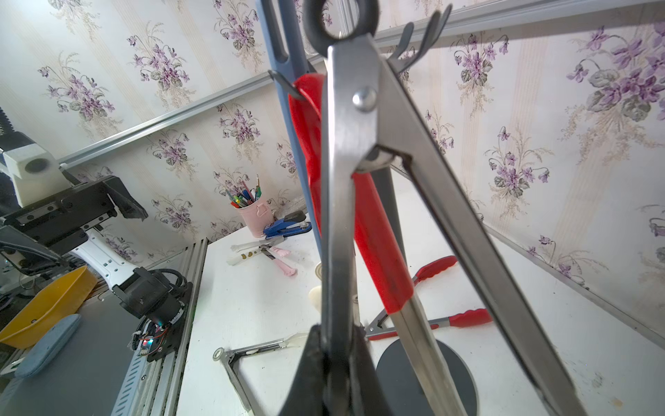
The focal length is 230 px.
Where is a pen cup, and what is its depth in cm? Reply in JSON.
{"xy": [257, 215], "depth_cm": 72.6}
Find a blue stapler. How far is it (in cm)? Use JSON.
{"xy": [292, 226], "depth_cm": 72.8}
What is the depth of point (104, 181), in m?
0.354
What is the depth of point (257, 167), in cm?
83.6
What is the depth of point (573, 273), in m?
0.423
